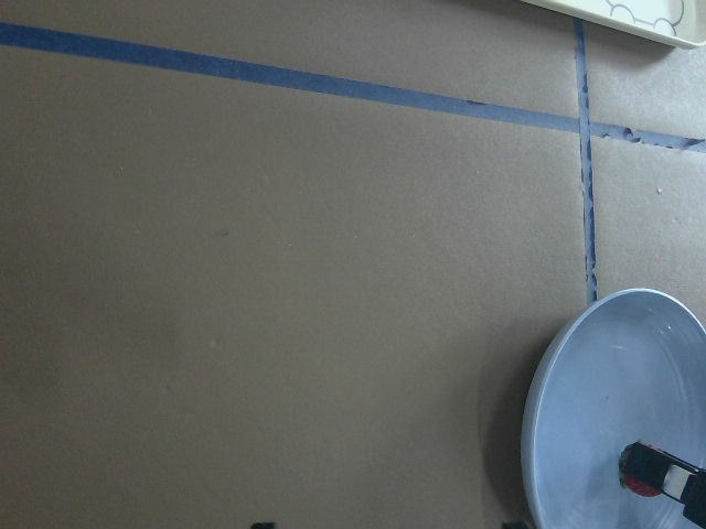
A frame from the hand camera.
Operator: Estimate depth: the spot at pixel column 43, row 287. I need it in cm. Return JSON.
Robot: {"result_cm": 21.8}
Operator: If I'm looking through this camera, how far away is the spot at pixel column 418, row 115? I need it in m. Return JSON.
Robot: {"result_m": 0.305}
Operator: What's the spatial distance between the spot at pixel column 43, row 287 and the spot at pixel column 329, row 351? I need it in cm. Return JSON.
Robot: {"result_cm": 13.6}
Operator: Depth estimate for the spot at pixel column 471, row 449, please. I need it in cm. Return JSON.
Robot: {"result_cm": 30.9}
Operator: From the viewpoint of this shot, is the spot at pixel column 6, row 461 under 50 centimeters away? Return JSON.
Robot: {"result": true}
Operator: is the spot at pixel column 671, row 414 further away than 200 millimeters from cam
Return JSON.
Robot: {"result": true}
